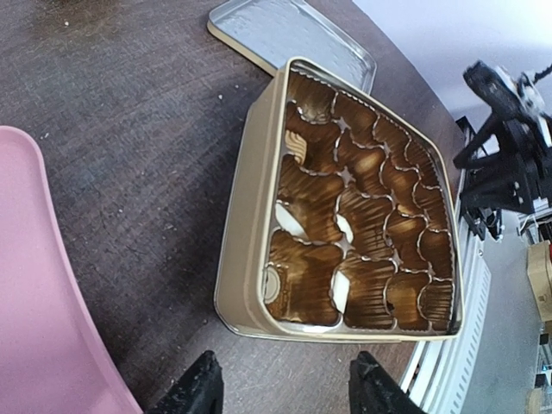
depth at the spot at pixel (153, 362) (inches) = 5
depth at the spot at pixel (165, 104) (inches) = 7
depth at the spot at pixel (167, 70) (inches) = 8
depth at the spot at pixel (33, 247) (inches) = 4
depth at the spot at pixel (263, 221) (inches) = 5
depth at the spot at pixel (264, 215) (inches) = 5
